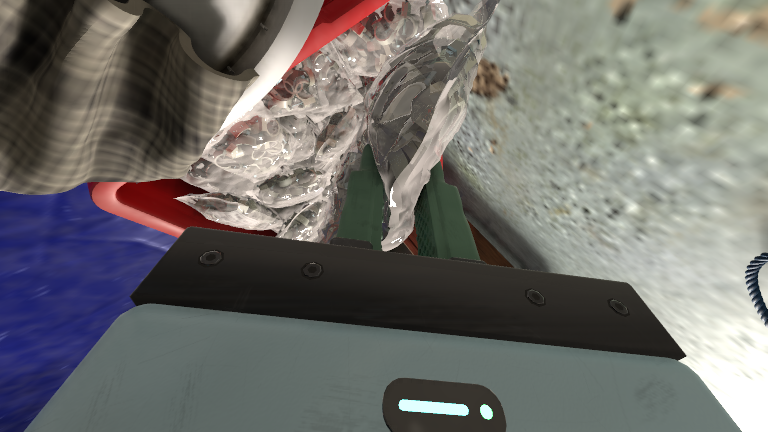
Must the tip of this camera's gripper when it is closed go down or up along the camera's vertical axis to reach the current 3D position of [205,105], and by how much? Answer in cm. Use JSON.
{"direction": "up", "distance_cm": 3.1}

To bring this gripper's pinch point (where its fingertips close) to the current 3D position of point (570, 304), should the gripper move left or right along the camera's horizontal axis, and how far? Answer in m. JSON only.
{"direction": "right", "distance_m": 0.035}

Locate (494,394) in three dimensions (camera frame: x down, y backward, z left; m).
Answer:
(0.029, -0.046, -0.018)

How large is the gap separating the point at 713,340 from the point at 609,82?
0.355m

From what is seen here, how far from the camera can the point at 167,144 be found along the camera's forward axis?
0.167m

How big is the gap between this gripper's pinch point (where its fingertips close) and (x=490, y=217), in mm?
637

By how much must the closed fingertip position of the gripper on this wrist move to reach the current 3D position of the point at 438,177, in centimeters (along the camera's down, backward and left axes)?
(1.0, 2.4, -1.6)

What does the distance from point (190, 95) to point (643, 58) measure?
0.305m

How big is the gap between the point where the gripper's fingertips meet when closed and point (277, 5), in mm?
123

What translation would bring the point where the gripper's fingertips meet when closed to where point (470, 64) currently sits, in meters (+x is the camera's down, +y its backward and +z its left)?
(-0.028, 0.046, -0.024)

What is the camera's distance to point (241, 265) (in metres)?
0.058

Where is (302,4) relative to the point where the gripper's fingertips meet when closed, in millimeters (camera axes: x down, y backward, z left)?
(-98, -17, 56)

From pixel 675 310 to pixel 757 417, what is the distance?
7.16 inches

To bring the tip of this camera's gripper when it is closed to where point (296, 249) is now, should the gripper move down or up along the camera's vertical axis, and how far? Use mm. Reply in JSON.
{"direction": "down", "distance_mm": 35}

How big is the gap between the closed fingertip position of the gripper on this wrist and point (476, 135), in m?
0.404

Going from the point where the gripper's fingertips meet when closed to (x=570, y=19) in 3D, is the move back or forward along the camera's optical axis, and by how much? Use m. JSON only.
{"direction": "forward", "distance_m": 0.087}

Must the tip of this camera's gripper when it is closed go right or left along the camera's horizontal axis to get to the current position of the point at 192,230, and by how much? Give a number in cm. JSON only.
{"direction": "left", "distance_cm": 5.1}

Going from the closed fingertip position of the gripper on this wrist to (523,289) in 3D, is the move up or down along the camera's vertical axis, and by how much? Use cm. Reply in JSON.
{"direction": "down", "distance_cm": 4.4}

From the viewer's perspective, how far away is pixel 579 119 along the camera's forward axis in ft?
0.971

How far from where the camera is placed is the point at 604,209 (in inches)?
13.96
